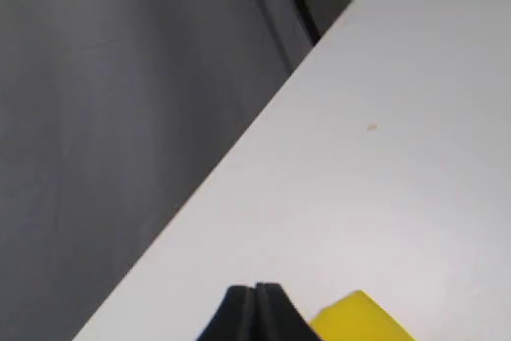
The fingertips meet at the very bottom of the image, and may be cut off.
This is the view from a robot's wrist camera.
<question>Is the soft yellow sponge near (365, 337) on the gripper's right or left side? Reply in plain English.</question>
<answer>From what I can see, right.</answer>
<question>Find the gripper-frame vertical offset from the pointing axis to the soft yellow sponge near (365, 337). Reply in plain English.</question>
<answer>Move 86 millimeters down.</answer>
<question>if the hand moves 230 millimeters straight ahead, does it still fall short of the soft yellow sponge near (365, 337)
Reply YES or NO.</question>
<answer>NO.</answer>
